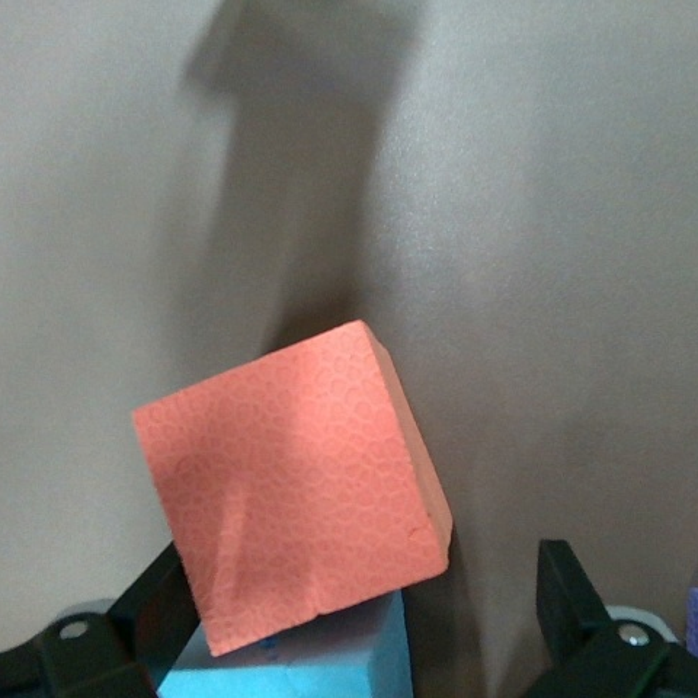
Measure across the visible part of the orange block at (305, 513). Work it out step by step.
Physical span ~ 5.8 cm
Endpoints: (250, 363), (340, 608)
Span in the image = sqrt((340 - 250)**2 + (608 - 363)**2) = 261 px
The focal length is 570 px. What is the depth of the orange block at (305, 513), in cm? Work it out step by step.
Distance = focal length * physical span / span in the image = 570 * 5.8 / 261 = 12.7 cm
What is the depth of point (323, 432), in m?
0.127
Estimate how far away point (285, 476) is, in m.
0.126
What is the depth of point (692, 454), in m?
0.178
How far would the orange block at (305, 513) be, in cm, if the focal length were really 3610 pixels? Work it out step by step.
Distance = focal length * physical span / span in the image = 3610 * 5.8 / 261 = 80.2 cm
